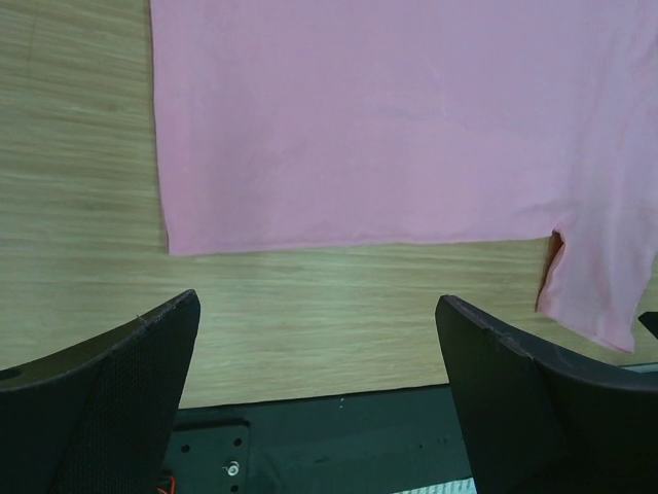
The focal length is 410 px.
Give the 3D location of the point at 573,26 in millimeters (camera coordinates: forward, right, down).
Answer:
(422, 257, -236)

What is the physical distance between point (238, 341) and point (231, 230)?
0.090 metres

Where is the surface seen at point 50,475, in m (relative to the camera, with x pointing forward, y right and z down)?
(0.068, -0.048, 0.039)

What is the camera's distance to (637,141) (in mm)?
482

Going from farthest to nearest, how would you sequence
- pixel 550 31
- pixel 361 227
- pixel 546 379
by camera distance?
pixel 550 31 > pixel 361 227 > pixel 546 379

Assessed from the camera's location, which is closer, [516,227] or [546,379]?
[546,379]

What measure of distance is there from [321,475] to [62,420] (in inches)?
13.72

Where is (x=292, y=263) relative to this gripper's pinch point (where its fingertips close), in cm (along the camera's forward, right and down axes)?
(18.6, -2.8, -0.6)

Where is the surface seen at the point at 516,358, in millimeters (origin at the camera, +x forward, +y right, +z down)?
(89, 41, 24)

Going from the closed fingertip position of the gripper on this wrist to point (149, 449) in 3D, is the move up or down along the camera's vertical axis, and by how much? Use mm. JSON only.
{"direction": "down", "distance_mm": 33}

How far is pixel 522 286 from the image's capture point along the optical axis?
1.436 feet

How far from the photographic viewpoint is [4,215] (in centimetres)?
25.7

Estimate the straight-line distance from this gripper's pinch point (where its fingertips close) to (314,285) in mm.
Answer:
196

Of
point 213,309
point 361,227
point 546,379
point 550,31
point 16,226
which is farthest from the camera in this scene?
point 550,31

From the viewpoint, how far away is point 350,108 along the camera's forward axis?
1.108 ft

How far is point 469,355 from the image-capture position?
116mm

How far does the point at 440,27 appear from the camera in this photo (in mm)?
362

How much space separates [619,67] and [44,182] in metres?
0.576

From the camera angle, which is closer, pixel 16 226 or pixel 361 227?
pixel 16 226

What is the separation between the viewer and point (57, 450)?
0.067 metres

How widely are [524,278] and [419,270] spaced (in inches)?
5.44

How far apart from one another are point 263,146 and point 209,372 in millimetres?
183

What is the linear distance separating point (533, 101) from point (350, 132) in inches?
8.38

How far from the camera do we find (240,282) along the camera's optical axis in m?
0.320

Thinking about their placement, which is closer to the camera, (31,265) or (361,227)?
(31,265)

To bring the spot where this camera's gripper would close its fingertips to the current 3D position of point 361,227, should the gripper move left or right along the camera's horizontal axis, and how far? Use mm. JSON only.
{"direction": "right", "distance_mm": 31}

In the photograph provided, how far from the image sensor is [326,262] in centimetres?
34.7
